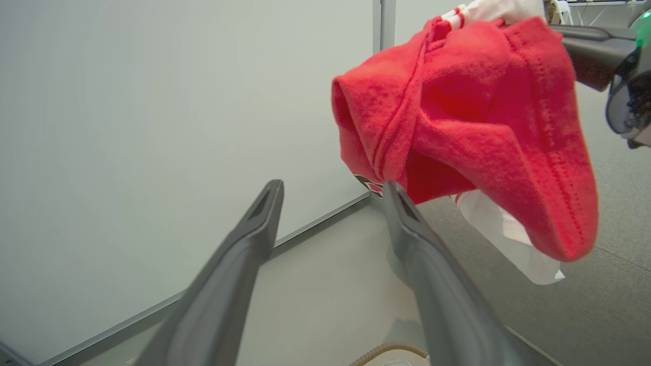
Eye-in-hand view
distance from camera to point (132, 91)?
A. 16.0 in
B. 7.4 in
A

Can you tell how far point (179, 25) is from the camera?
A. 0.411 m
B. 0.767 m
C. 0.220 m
A

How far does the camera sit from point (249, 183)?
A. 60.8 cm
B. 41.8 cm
A

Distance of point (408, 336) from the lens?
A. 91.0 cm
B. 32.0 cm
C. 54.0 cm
C

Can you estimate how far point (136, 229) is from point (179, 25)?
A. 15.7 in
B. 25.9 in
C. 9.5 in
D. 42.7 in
A

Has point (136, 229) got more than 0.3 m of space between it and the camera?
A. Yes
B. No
A

